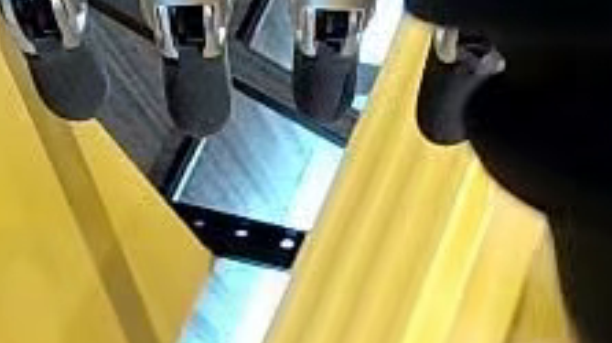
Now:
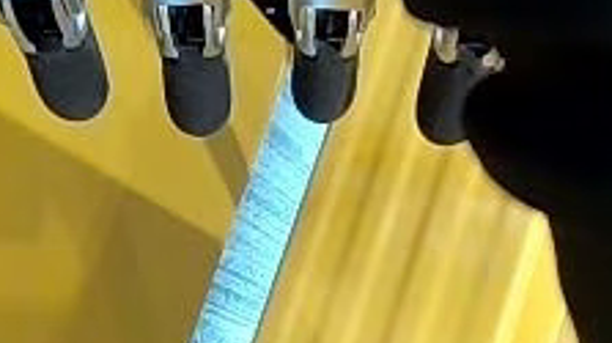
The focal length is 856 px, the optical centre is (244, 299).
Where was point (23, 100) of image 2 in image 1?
out of view
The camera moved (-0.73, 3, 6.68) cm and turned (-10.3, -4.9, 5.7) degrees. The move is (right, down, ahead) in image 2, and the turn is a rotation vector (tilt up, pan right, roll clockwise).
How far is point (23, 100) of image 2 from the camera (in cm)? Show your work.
Match in image 1: out of view, so can't triangulate
Estimated depth ≈ 43.0 cm
